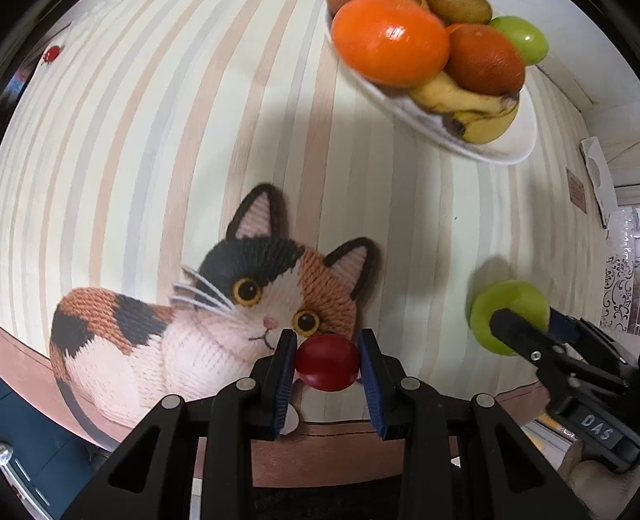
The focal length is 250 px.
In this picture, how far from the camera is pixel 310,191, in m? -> It's about 0.145 m away.
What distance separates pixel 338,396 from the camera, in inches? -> I'd estimate 5.8 in.
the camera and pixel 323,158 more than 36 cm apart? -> nope
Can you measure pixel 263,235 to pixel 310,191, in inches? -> Looks like 1.5 in.
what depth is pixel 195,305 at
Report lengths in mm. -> Somewhere near 134 mm.
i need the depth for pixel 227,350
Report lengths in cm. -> Around 13.7 cm.
